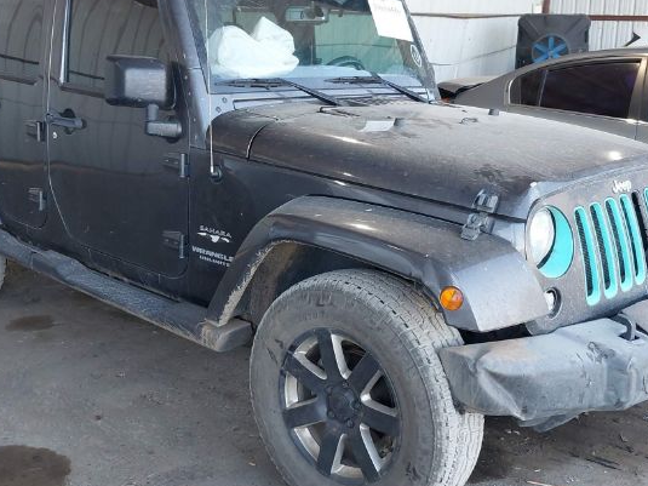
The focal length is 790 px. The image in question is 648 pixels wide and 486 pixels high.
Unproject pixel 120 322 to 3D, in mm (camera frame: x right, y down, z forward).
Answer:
(-1153, 452, 4459)

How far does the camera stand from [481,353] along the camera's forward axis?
227cm

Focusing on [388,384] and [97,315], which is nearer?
[388,384]

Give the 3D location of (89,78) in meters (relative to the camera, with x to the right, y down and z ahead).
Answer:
(-1.05, -0.74, 3.50)

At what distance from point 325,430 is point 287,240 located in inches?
26.0

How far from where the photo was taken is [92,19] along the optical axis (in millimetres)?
3485

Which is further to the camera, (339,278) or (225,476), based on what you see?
(225,476)

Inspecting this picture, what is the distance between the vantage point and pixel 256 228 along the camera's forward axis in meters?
2.74

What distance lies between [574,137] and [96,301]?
3059mm

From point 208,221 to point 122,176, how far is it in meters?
0.52

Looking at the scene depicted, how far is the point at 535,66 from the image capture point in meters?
5.83

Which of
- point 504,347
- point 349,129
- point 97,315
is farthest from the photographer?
point 97,315

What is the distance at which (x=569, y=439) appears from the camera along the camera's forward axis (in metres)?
3.31

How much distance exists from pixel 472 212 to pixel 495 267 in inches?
8.5

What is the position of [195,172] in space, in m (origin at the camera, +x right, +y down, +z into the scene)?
(-0.51, -0.28, 3.11)

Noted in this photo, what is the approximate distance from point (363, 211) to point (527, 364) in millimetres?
707

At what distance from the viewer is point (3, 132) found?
4009 mm

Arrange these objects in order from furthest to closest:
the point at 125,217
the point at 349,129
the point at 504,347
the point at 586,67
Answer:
the point at 586,67
the point at 125,217
the point at 349,129
the point at 504,347

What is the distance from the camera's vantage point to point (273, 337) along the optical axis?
2.71m

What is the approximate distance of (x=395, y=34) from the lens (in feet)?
12.7

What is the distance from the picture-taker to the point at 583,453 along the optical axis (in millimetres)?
3195

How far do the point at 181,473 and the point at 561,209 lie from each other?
1706 mm

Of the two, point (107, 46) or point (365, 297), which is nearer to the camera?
point (365, 297)
